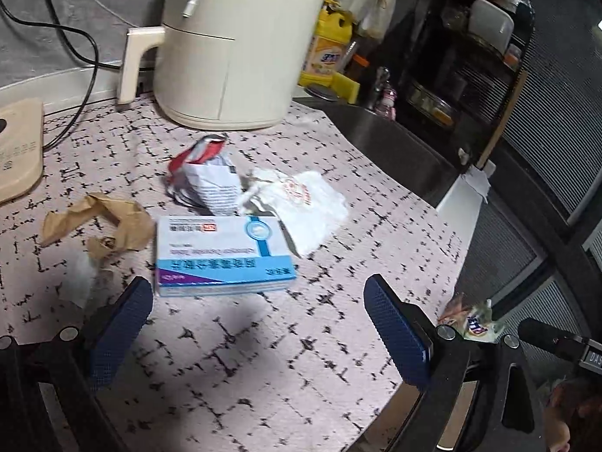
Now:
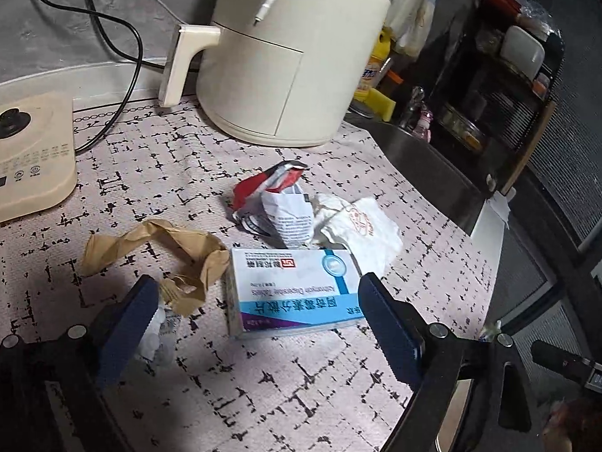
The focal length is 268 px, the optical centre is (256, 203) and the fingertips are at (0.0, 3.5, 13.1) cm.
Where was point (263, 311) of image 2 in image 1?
[178, 268]
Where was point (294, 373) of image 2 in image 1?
[214, 332]
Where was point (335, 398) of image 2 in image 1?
[258, 360]
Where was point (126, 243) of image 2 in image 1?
[73, 216]
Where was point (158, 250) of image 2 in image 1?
[103, 223]
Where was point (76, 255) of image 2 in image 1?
[38, 230]
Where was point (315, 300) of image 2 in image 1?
[232, 261]
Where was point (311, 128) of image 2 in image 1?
[256, 111]
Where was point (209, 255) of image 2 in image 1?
[130, 218]
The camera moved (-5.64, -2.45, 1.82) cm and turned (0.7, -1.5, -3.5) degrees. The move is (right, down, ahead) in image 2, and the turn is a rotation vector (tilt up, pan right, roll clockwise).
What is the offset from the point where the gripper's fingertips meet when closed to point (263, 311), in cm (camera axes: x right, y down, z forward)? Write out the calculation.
Match in image 1: (178, 268)
Lens distortion: small
With the camera's turn undone = (178, 268) rotated by (-0.7, 1.5, 3.5) degrees = (181, 266)
Parallax in x = 181 - 263 = -82 px
Pixels from centre = 181 - 256 = -75 px
Depth = (focal length · move right - pixels from centre · move ahead) / parallax = (268 · (-5.64) - (-75) · 1.82) / (-82) = (-1511.52 - (-136.5)) / (-82) = -1375.02 / (-82) = 16.8 cm
Right of the camera ≈ 0.4 cm
Down from the camera ≈ 7.1 cm
Offset = (right, down, depth) - fingertips = (0.4, 7.1, 16.8) - (0.0, 3.5, 13.1) = (0.4, 3.6, 3.7) cm
Would closing now pinch that exact spot? no
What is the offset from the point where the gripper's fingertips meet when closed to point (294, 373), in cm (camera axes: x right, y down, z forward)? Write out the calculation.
Match in image 1: (214, 332)
Lens distortion: too large to triangulate
Depth by eye ≈ 15.5 cm
Right of the camera ≈ 2.6 cm
Down from the camera ≈ 11.6 cm
Offset = (right, down, depth) - fingertips = (2.6, 11.6, 15.5) - (0.0, 3.5, 13.1) = (2.6, 8.1, 2.4) cm
Would closing now pinch that exact spot? no
